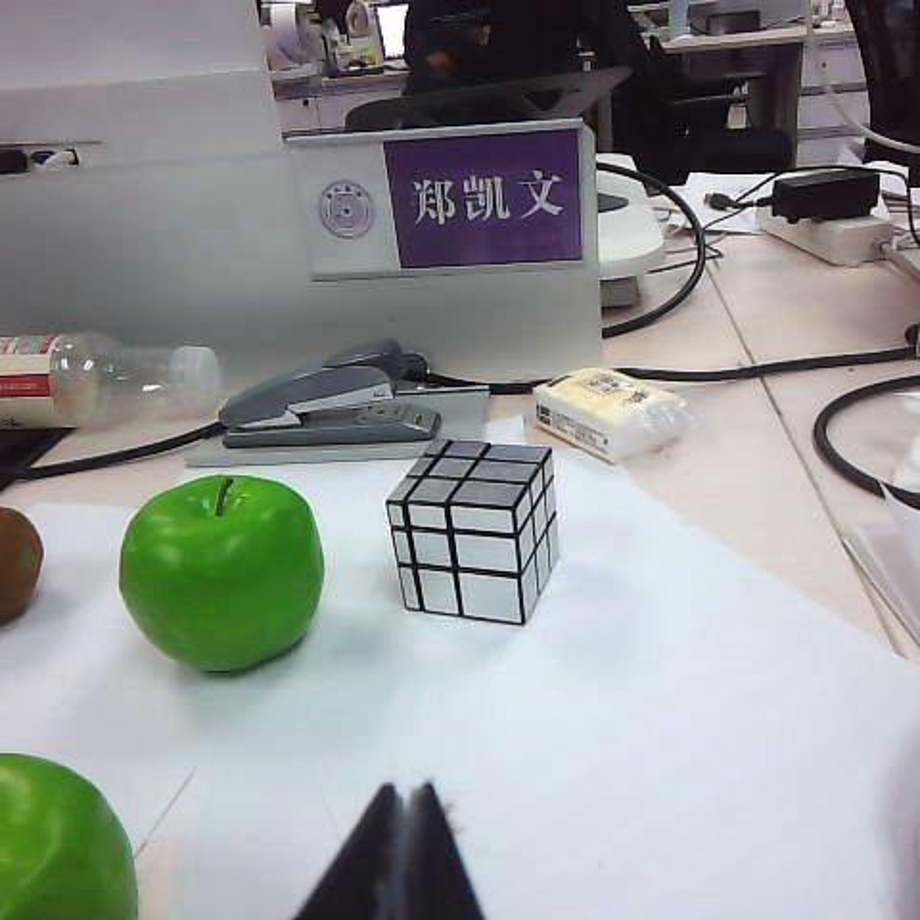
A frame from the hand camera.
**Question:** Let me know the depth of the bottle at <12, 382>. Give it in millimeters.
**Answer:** 571 mm

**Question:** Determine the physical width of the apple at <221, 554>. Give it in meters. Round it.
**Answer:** 0.08 m

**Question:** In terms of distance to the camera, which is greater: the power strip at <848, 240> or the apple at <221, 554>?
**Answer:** the power strip

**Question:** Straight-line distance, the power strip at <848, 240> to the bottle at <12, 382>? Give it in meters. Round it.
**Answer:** 0.67 m

